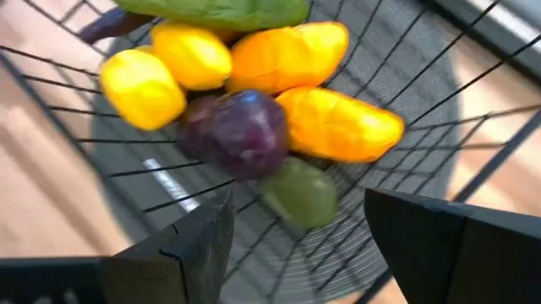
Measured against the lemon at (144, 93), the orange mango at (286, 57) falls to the right in the image.
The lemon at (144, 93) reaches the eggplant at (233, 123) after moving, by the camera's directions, 65 millimetres right, 23 millimetres down and 9 millimetres back.
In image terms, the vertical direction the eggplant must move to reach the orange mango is up.
